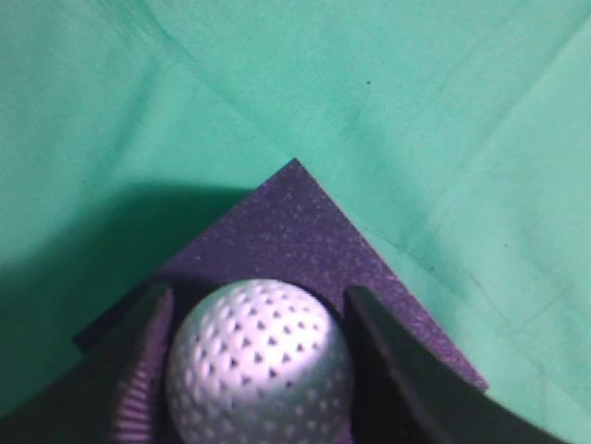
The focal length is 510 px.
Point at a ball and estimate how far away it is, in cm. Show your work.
Pixel: (260, 361)
Edge pixels: (168, 361), (349, 361)
Size in the image = 349 - 168 = 181 px
True size ~ 3.7 cm
Depth = focal length * true size / size in the image = 510 * 3.7 / 181 = 10.4 cm
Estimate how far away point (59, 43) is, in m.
0.258
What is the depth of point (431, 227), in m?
0.230
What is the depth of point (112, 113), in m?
0.249
